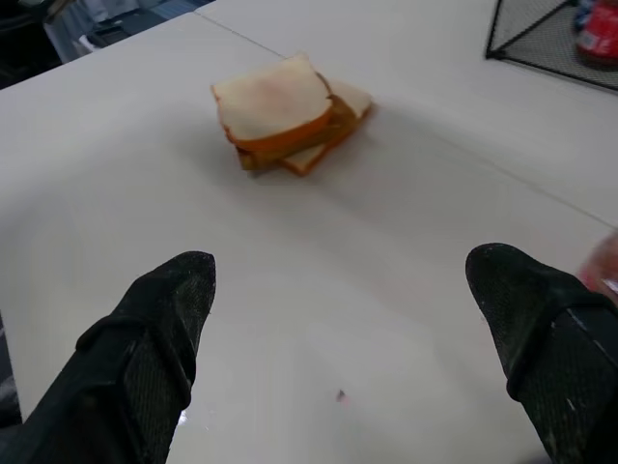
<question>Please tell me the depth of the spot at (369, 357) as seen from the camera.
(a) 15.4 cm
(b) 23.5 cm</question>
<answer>b</answer>
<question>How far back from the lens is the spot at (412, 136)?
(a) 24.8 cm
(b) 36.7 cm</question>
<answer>b</answer>
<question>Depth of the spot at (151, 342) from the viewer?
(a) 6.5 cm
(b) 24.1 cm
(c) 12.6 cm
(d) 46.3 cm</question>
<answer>a</answer>
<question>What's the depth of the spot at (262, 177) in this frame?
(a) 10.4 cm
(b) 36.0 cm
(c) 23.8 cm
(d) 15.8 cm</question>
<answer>b</answer>
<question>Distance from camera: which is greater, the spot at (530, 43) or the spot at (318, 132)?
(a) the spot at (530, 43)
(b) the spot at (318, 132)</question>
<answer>a</answer>
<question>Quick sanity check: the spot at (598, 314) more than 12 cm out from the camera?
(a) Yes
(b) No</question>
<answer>b</answer>
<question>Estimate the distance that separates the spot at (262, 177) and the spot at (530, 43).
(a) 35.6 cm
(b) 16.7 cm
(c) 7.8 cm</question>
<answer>a</answer>
